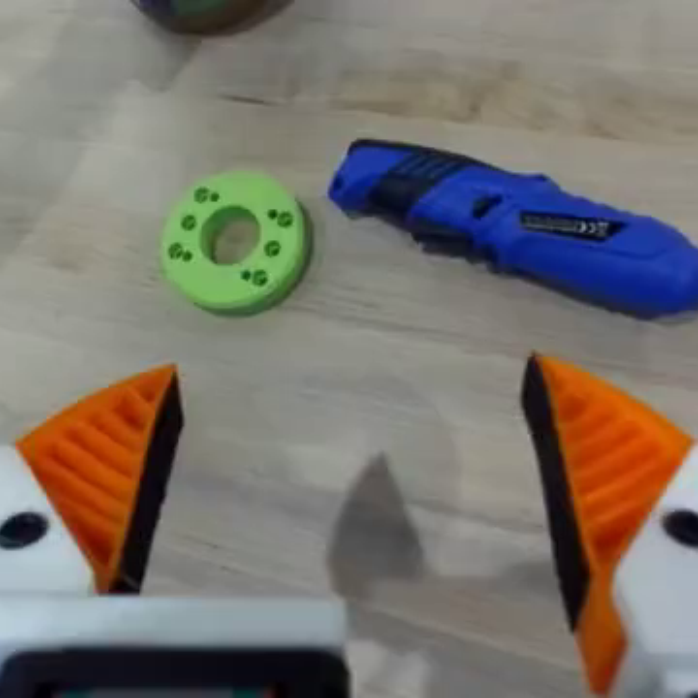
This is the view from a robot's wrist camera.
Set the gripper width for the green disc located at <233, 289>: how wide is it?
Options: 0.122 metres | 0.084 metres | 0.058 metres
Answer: 0.084 metres
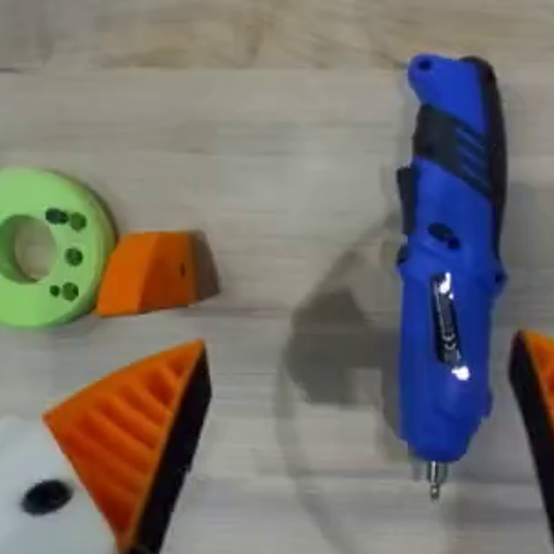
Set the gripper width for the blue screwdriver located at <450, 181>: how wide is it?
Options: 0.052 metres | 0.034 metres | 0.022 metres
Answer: 0.052 metres
